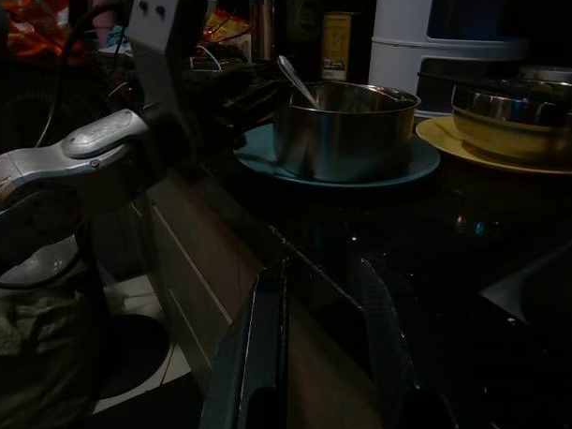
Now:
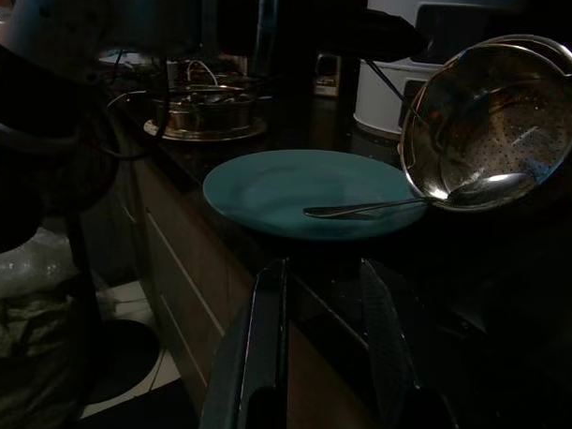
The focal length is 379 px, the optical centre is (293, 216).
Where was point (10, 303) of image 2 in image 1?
[18, 300]
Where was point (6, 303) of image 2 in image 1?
[13, 300]
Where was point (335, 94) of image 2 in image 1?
[343, 78]
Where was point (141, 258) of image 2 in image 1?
[148, 251]
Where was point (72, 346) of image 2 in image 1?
[82, 341]
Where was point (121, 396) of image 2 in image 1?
[132, 391]
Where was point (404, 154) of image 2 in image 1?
moved
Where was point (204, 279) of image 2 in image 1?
[214, 272]
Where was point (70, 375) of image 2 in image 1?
[81, 370]
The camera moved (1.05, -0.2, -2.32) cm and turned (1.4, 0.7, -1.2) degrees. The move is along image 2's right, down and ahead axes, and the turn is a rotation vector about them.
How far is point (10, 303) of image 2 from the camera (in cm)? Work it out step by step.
In image 1: (18, 300)
Lens distortion: small
With the camera's turn undone = (18, 300) rotated by (-1.4, -0.7, 1.2) degrees = (7, 305)
Shift in x = 7 − 10 = -3 px, too small to triangulate
Depth ≈ 91.4 cm
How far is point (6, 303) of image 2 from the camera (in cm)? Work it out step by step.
In image 1: (13, 300)
Lens distortion: small
With the camera's turn undone = (13, 300) rotated by (-1.4, -0.7, 1.2) degrees = (2, 305)
Shift in x = 2 − 6 = -4 px, too small to triangulate
Depth ≈ 91.1 cm
